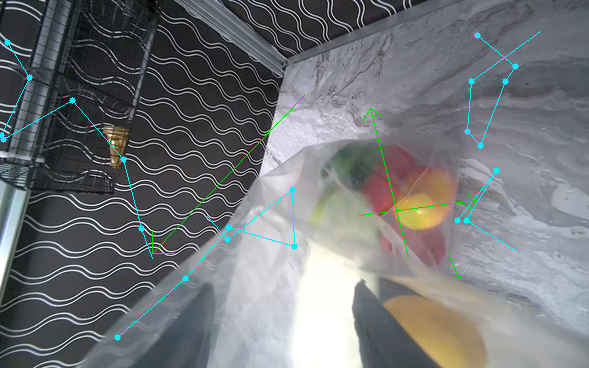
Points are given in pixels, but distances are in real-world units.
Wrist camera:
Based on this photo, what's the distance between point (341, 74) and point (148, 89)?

Around 380 mm

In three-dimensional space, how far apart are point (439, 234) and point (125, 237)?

Around 530 mm

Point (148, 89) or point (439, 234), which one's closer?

Point (439, 234)

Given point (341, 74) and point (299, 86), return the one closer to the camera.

Point (341, 74)

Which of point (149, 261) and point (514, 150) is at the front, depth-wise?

Point (514, 150)

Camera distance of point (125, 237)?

Around 417 mm

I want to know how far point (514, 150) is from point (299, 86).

Around 370 mm

